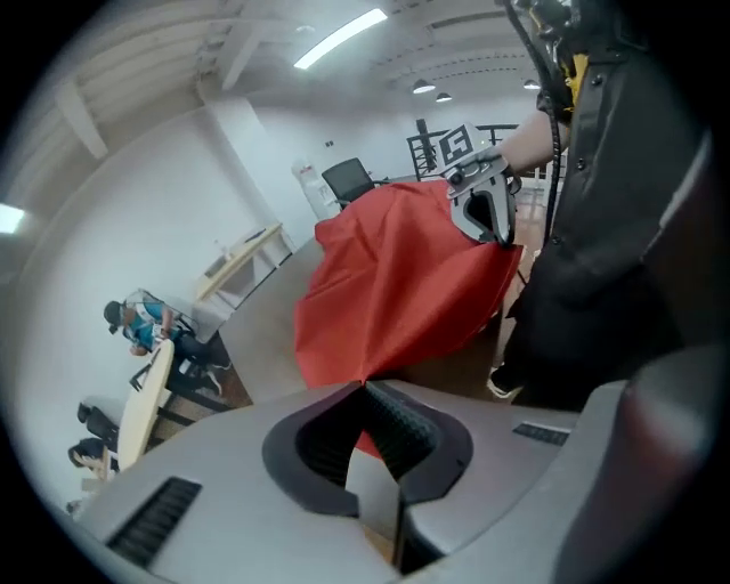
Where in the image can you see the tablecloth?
(400, 274)

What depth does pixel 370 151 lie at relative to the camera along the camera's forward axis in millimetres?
3613

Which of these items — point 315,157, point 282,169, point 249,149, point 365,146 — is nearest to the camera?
point 249,149

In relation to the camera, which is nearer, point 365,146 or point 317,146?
point 317,146

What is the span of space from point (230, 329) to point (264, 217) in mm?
2326

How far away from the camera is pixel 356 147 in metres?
3.269

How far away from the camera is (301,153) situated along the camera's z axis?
7.922 feet

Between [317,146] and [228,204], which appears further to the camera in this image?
[317,146]

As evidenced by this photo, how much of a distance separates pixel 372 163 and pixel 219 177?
3.482 meters

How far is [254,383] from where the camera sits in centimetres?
32.8

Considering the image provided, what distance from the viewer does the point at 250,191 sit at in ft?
6.426

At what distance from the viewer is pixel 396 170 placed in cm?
458.6

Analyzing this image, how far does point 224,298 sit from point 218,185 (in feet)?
4.958

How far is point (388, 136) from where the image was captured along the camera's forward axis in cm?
394.0

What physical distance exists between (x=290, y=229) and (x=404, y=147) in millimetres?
5019

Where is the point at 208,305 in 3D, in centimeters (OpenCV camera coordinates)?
(-205.3, 20.0, 181.4)

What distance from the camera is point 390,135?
401.4 centimetres

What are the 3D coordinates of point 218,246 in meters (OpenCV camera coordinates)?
(-1.423, -0.423, 1.368)
